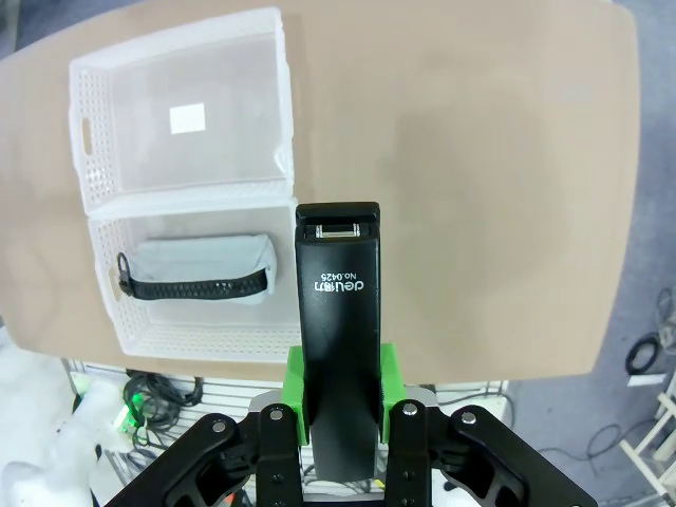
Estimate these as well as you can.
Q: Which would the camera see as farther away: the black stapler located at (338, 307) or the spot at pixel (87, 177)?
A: The spot at pixel (87, 177)
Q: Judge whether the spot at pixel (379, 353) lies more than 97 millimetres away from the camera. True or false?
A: True
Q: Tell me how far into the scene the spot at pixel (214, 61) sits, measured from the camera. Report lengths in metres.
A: 0.424 metres
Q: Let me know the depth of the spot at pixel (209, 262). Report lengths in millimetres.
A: 492 millimetres
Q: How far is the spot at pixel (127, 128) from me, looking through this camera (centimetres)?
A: 45.8 centimetres
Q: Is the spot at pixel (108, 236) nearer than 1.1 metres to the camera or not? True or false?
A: True
